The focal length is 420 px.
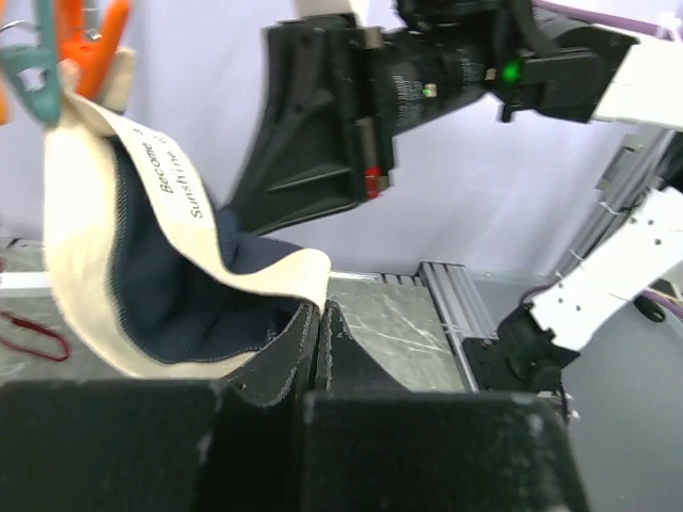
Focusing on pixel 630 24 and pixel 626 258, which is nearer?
pixel 626 258

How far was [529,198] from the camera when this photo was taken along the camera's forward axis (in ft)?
2.429

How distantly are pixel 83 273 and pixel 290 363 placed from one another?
11.3 cm

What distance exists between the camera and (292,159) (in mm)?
225

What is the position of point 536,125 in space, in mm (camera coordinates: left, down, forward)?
(-308, -210, 651)

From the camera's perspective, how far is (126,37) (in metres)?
0.514

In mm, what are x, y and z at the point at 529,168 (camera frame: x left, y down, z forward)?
(-319, -153, 699)

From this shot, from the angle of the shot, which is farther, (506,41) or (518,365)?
(518,365)

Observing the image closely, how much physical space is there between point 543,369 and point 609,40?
14.26 inches

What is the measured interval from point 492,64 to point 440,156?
409 millimetres

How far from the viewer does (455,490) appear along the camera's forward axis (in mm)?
29

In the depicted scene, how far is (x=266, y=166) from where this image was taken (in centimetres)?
22.2

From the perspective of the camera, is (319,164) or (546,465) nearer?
(546,465)

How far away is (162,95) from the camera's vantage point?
561 millimetres

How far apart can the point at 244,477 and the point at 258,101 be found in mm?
593

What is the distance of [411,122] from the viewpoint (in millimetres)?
250

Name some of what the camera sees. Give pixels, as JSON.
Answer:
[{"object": "teal clip", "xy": [38, 79]}, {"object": "orange clip", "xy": [96, 43]}]

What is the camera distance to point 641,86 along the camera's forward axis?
0.284 metres
